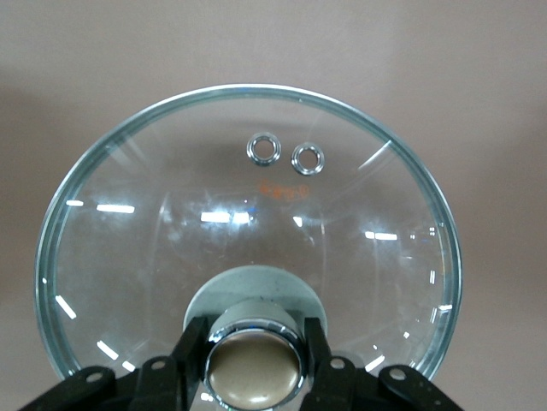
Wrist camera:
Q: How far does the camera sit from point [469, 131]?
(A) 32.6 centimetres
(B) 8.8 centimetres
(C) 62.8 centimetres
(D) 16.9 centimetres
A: A
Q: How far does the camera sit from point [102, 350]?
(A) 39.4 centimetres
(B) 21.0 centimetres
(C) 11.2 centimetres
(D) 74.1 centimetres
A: B
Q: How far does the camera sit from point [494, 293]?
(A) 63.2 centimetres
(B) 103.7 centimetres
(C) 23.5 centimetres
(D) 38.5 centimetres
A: D
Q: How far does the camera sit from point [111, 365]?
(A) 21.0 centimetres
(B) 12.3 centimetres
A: A
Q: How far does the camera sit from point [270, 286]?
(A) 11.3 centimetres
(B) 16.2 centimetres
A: B
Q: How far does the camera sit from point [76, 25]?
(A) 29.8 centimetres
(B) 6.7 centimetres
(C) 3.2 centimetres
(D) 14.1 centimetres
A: A
